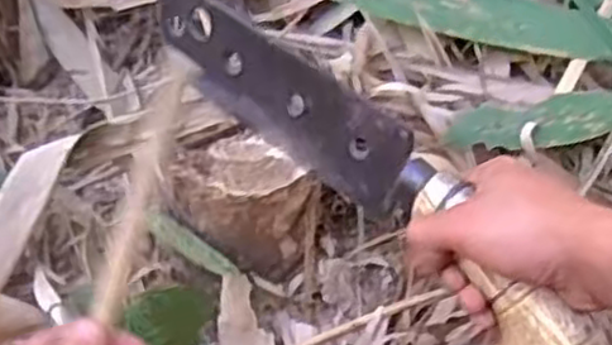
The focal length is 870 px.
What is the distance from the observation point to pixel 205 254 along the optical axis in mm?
584

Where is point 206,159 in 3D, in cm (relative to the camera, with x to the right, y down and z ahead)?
(-6.3, -0.7, 57.2)

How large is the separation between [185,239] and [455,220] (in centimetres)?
20.1

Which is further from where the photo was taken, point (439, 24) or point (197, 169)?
point (439, 24)

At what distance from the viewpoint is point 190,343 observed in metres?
0.600

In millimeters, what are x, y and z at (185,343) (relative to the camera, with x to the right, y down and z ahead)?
(-82, 117, 595)

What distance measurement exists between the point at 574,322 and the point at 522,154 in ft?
0.775

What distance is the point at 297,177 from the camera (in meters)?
0.569

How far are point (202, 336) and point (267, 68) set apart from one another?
0.664ft

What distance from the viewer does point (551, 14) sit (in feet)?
2.389

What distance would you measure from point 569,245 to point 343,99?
0.563 ft

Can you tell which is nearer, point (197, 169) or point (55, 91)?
point (197, 169)

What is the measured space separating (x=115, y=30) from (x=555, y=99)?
0.376m

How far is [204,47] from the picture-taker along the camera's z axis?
594 mm

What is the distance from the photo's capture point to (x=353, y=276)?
645mm

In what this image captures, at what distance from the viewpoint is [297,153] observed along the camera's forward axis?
56.9 cm

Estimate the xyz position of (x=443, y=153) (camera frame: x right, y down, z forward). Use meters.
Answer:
(0.107, -0.014, 0.674)

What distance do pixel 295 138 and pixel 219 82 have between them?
7.1 cm

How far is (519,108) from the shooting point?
684 mm

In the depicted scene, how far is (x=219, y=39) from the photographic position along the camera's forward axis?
1.927 ft
